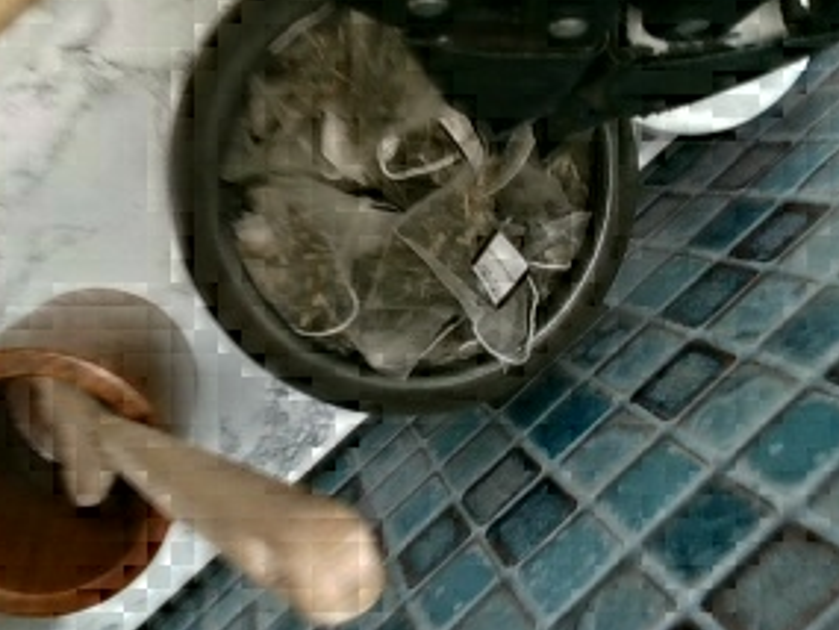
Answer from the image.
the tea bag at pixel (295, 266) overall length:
1.9 inches.
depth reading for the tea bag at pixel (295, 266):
11.4 inches.
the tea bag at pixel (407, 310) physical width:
1.3 inches.
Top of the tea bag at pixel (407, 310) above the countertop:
5.8 inches.
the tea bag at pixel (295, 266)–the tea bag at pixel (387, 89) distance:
2.5 inches.
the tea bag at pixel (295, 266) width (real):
1.1 inches.
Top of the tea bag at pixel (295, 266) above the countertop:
5.8 inches.
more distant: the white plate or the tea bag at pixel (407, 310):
The white plate.
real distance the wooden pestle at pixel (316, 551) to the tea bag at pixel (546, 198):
7.4 inches.
